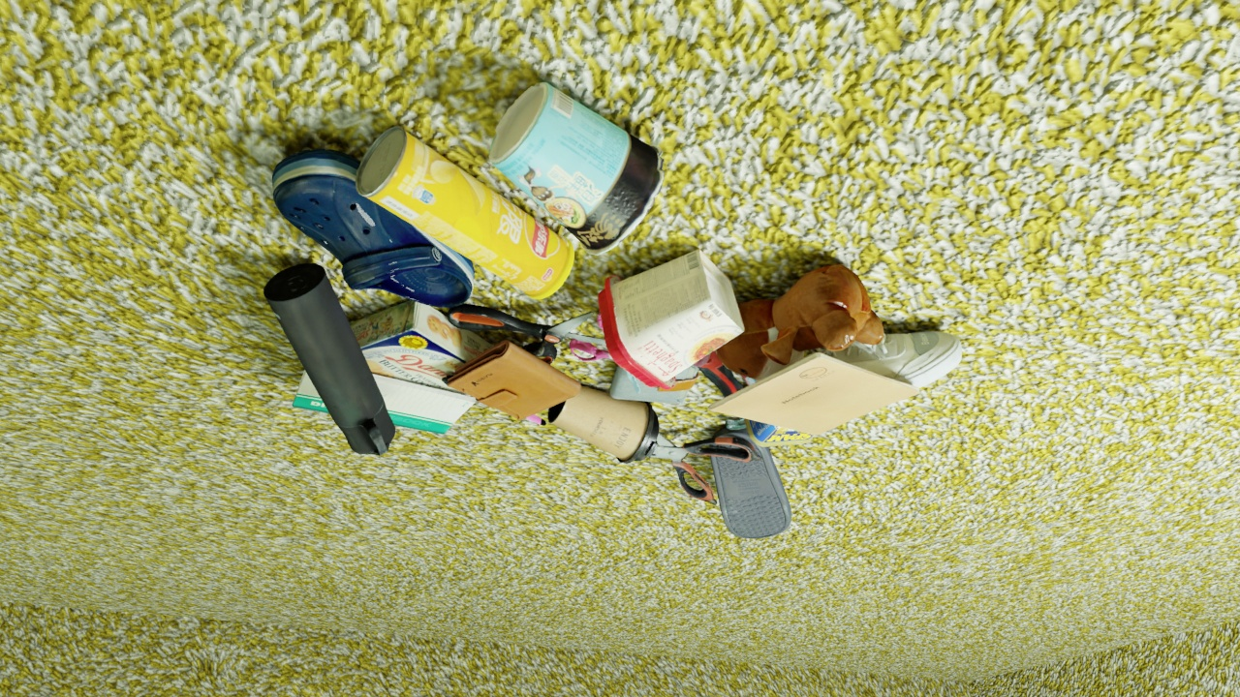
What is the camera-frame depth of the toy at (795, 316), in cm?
98.0
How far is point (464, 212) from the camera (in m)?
0.80
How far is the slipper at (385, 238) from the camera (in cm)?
87.1
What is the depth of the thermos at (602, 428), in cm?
121.6
